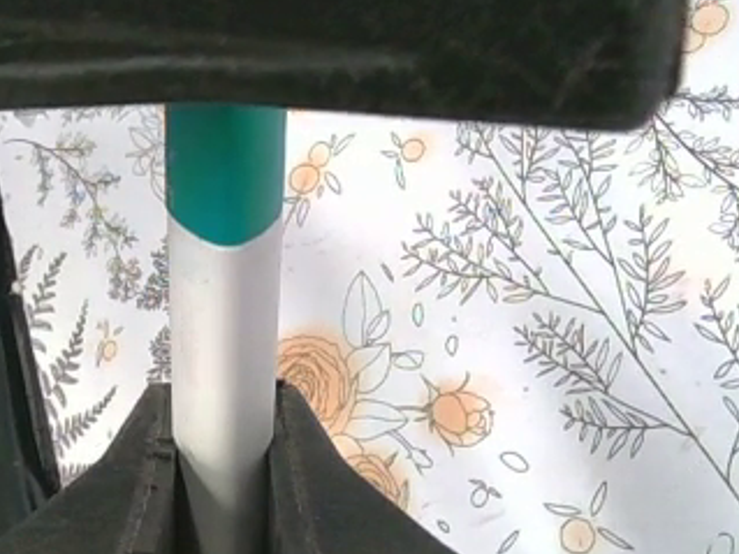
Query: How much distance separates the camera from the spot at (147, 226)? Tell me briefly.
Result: Roughly 355 mm.
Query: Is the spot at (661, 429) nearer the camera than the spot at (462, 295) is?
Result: Yes.
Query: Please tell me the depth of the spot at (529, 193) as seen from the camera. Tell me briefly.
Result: Close to 283 mm.
